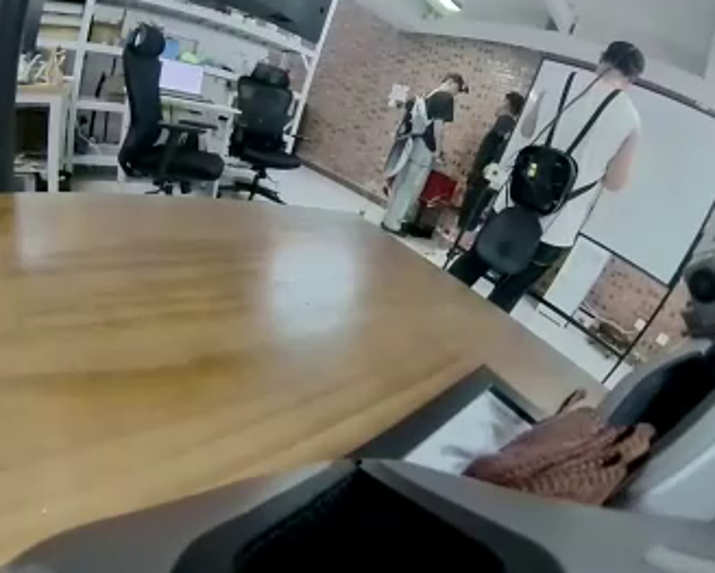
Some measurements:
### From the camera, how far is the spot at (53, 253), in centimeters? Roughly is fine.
17 centimeters

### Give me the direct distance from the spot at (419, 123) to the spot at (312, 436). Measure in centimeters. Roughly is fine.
340 centimeters

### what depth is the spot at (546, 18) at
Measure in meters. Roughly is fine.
2.51 meters

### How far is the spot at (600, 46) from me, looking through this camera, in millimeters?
2219 millimeters

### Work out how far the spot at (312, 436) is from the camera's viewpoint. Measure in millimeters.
138 millimeters

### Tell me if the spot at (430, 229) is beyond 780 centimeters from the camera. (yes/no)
no

